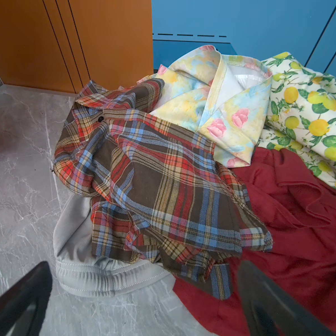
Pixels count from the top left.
wrist cam up-down from the gripper's centerline to the lemon-print cloth at (317, 122)	up by 14mm
jaw alignment to the pastel yellow cloth at (216, 110)	right by 129mm, then up by 16mm
the lemon-print cloth at (317, 122) left/right of gripper	right
lateral correction for the grey cloth at (85, 270)	left
tool tip to the pastel yellow cloth at (216, 110) along axis	268mm
